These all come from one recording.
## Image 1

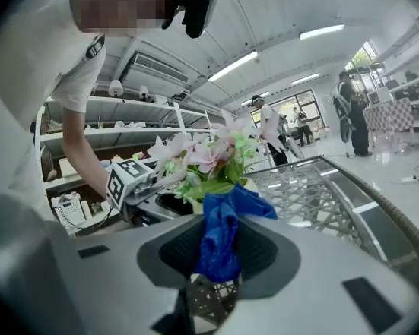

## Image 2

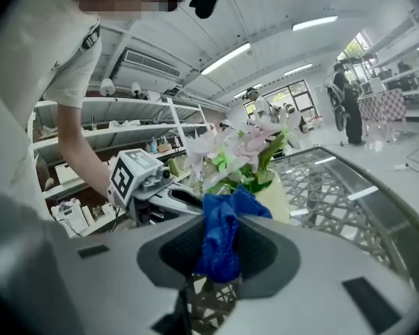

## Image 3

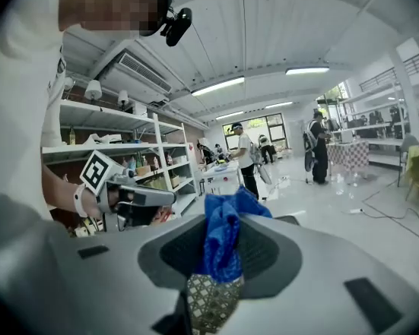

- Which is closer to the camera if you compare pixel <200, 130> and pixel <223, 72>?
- Pixel <223, 72>
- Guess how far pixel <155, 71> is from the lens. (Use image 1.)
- 1.59 m
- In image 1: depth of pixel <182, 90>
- 2.40 m
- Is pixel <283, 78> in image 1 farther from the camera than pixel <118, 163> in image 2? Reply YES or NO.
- YES
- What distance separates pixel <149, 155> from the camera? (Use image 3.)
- 2.42 m
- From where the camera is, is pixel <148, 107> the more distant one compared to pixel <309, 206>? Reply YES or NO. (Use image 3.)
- YES
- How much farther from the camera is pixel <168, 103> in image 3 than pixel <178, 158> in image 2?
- 0.75 m
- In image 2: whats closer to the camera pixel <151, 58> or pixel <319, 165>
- Pixel <319, 165>
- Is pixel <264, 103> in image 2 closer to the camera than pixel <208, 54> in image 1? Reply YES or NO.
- YES
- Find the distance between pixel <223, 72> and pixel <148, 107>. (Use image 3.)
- 1.96 m
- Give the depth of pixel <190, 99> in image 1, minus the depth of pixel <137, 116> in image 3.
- 1.49 m
